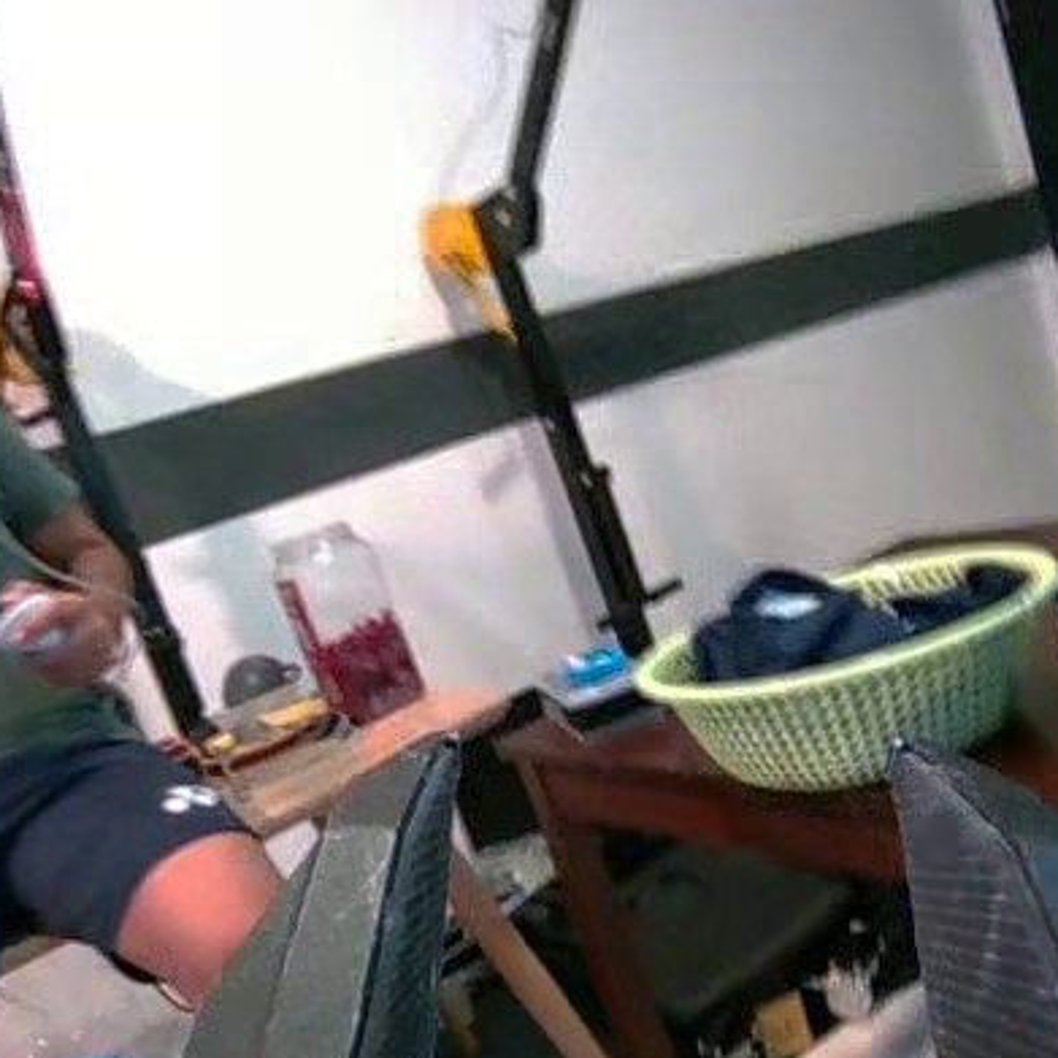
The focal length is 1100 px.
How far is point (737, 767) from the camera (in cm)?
67.9
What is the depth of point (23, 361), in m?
1.41
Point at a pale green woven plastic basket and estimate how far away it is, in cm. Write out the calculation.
Pixel: (805, 731)
Edges: (696, 736), (1037, 612)
Span in pixels = √((1037 - 696)² + (736 - 612)²) = 363 px
Actual span ≈ 20.6 cm
Depth = focal length × actual span / span in pixels = 1100 × 20.6 / 363 = 62.4 cm
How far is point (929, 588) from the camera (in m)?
0.77
